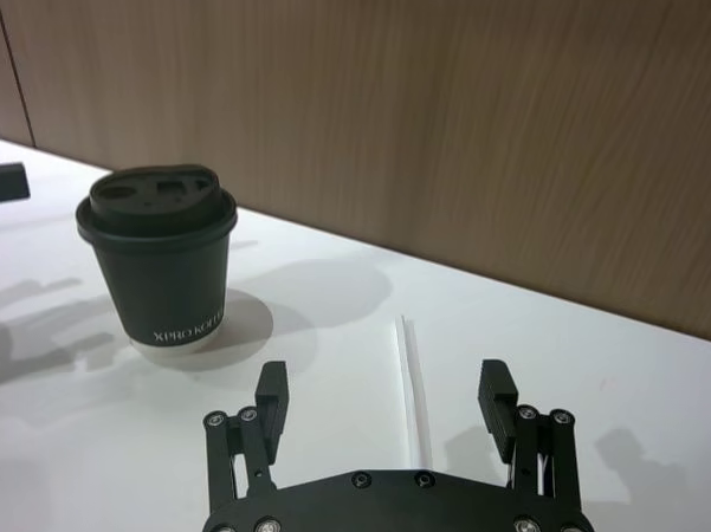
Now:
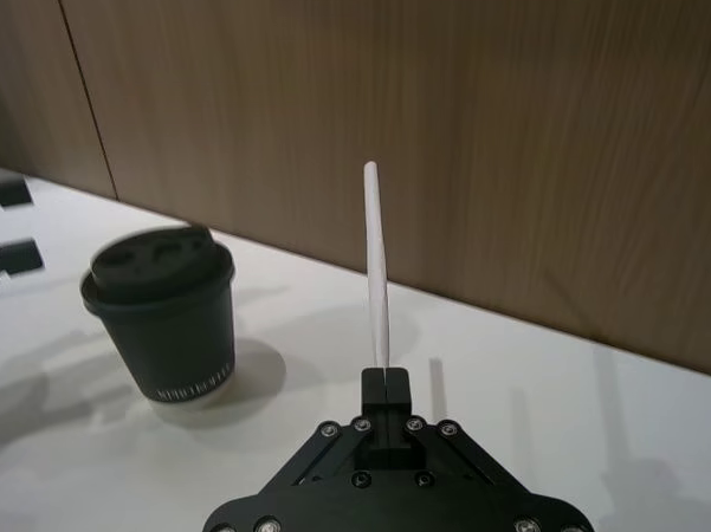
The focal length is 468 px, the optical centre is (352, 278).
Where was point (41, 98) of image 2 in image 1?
out of view
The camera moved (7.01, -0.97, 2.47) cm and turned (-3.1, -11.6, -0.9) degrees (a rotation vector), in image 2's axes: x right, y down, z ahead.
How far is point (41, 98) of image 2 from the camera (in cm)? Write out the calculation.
Match in image 1: out of view, so can't triangulate
Depth ≈ 62.8 cm
